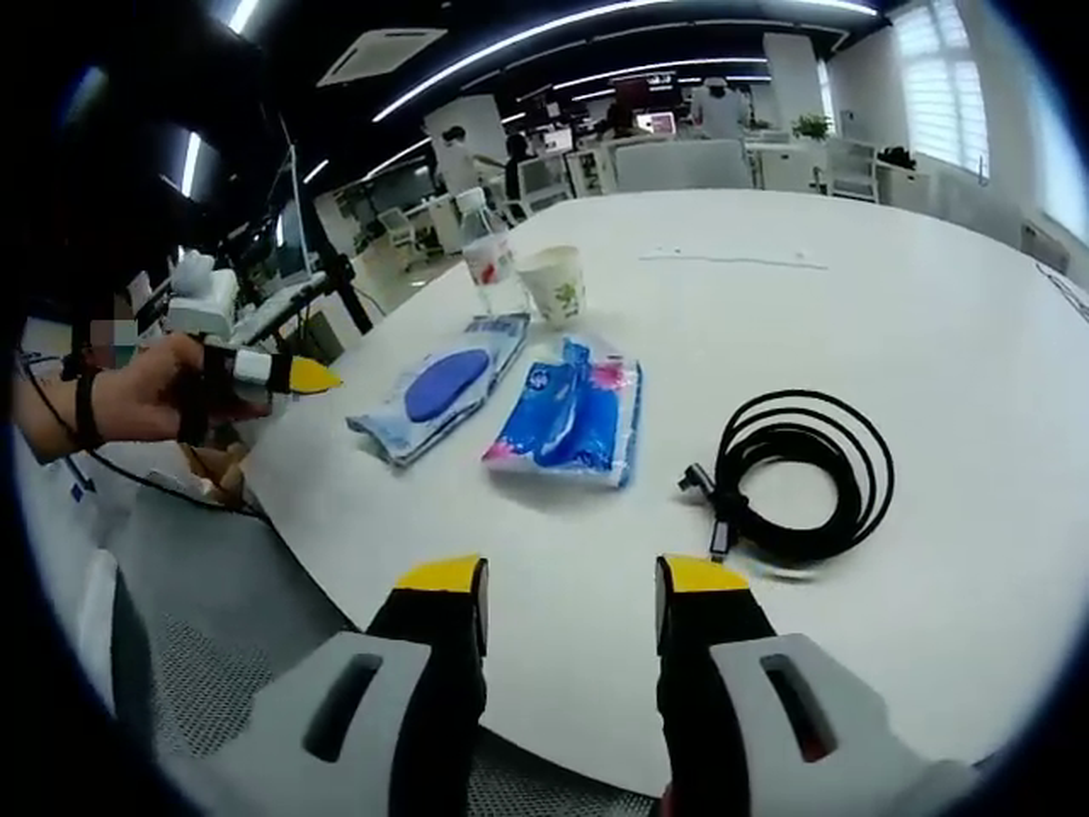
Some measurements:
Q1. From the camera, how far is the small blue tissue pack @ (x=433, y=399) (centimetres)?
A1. 34.6 cm

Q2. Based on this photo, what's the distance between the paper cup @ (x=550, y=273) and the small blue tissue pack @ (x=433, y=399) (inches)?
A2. 6.9 in

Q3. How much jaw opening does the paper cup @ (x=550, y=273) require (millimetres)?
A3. 57 mm

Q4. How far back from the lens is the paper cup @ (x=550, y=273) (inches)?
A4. 13.9 in

